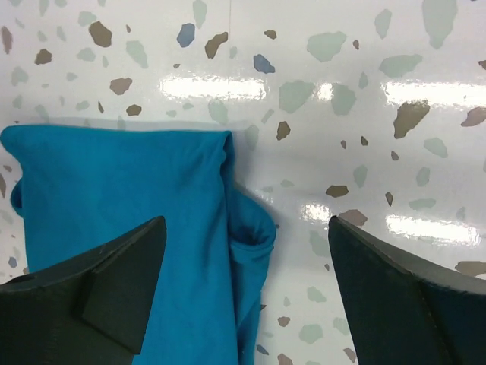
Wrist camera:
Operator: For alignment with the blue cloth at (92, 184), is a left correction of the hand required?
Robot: yes
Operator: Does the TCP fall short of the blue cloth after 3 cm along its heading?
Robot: yes
